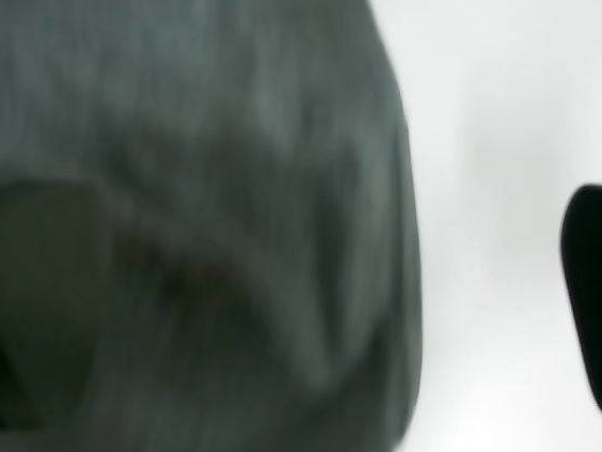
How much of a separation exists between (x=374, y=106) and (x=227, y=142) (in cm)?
6.1

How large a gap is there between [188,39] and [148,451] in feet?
0.49

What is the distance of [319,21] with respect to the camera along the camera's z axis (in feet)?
0.78

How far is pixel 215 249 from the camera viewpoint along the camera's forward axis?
0.22 meters

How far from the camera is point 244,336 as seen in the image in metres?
0.22

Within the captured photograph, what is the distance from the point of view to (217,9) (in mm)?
227

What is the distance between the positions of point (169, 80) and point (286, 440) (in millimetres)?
141

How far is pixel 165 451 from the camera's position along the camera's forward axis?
0.671 ft

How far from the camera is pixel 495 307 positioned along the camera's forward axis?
0.24 metres

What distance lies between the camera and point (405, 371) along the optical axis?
231 millimetres

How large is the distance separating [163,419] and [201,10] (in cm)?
15.0

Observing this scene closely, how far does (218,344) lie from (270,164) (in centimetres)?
7.1

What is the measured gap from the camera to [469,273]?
23.9 cm

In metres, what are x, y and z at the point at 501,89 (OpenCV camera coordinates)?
(0.086, -0.058, 0.250)

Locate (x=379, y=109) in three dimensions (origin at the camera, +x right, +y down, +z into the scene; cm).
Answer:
(3.2, -4.7, 23.9)

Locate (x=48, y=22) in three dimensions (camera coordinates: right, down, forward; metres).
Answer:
(-0.087, -0.070, 0.210)

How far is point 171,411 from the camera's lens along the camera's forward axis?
207 millimetres

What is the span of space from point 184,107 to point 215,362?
94 mm
